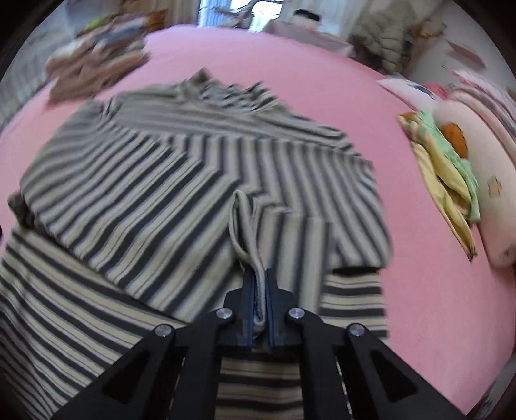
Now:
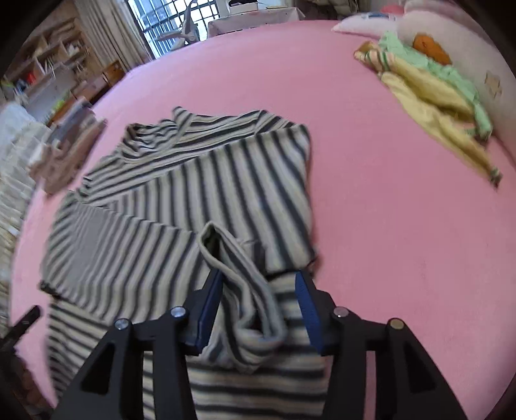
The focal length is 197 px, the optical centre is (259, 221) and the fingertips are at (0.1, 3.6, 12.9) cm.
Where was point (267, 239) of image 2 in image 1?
[344, 238]
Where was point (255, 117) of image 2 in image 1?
[337, 135]
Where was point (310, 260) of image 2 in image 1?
[380, 265]
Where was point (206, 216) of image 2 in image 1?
[283, 198]
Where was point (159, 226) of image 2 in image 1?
[228, 181]
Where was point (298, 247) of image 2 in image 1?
[371, 251]
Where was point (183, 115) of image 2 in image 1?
[267, 94]
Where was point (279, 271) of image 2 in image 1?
[357, 265]
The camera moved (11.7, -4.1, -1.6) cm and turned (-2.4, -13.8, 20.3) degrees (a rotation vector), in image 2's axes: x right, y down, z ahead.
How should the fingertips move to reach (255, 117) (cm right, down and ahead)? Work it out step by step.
In image 1: (337, 135)
Lens distortion: large, but it mostly cancels out here
Without the rotation = (337, 135) rotated by (2.4, 13.8, -20.3) degrees = (357, 80)
Shift in x = 357 - 255 = 102 px
Pixels from centre = 357 - 259 = 98 px
Depth = (focal length * move right - pixels from centre * move ahead) / shift = (197 * 11.7 - 98 * (-1.6)) / 102 = (2304.9 - (-156.8)) / 102 = 2461.7 / 102 = 24.1 cm
Right of the camera ~ -0.5 cm
Down from the camera ~ -14.1 cm
Offset = (right, down, depth) - fingertips = (-0.5, -14.1, 24.1) - (0.1, 3.6, 12.9) = (-0.6, -17.7, 11.2) cm
Between the fingers? no
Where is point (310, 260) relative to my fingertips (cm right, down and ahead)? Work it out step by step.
In image 1: (380, 265)
Lens distortion: too large to triangulate
Depth by eye ~ 14.0 cm
Right of the camera ~ 3.8 cm
Down from the camera ~ 2.9 cm
Offset = (right, down, depth) - fingertips = (3.8, 2.9, 14.0) - (0.1, 3.6, 12.9) = (3.7, -0.7, 1.1) cm
Between the fingers? maybe
